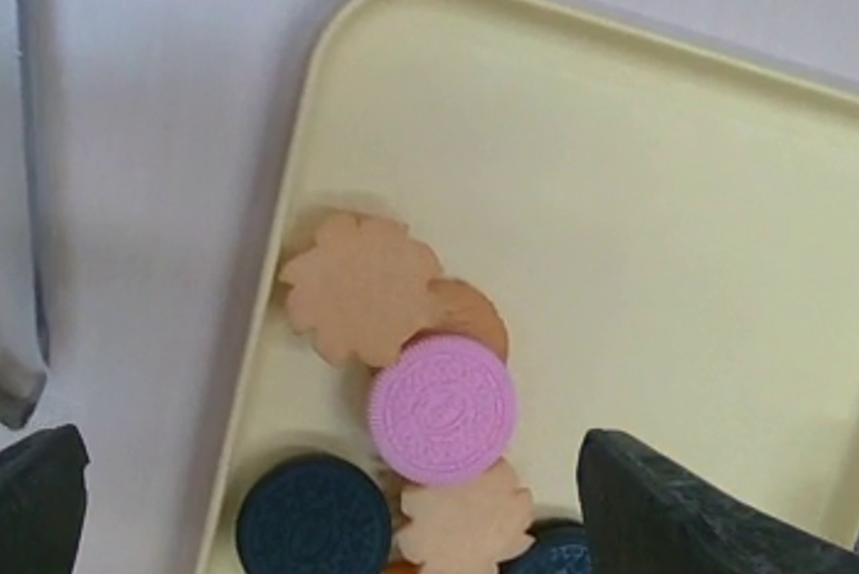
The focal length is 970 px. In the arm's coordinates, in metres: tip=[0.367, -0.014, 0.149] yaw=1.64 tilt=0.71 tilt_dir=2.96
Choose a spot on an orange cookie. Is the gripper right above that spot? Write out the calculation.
Orange cookie: at (358, 296)
Spot straight below the gripper: (254, 309)
Offset right in the picture ≈ 0.028 m
Offset up in the picture ≈ 0.003 m
Picture right, in the arm's axes = (cos(yaw), sin(yaw)) = (cos(1.64), sin(1.64)) = (-0.069, 0.998)
Picture up, in the arm's axes = (-sin(yaw), cos(yaw)) = (-0.998, -0.069)
Move = offset right · picture right + offset up · picture up = 0.028 · (-0.069, 0.998) + 0.003 · (-0.998, -0.069) = (-0.005, 0.028) m
Goal = tip + move = (0.367, -0.014) + (-0.005, 0.028) = (0.362, 0.014) m
Length of the move = √((-0.005)² + 0.028²) = 0.028 m
Lined up (within 0.02 m)? 0.028 ≥ 0.02, so no
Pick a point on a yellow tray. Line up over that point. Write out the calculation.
Yellow tray: at (715, 242)
Spot straight below the gripper: (254, 309)
Offset right in the picture ≈ 0.147 m
Offset up in the picture ≈ 0.013 m
Picture right, in the arm's axes = (cos(yaw), sin(yaw)) = (cos(1.64), sin(1.64)) = (-0.069, 0.998)
Picture up, in the arm's axes = (-sin(yaw), cos(yaw)) = (-0.998, -0.069)
Move = offset right · picture right + offset up · picture up = 0.147 · (-0.069, 0.998) + 0.013 · (-0.998, -0.069) = (-0.023, 0.146) m
Goal = tip + move = (0.367, -0.014) + (-0.023, 0.146) = (0.344, 0.132) m
Length of the move = √((-0.023)² + 0.146²) = 0.148 m
Lined up to begin with (within 0.02 m)? 0.148 ≥ 0.02, so no
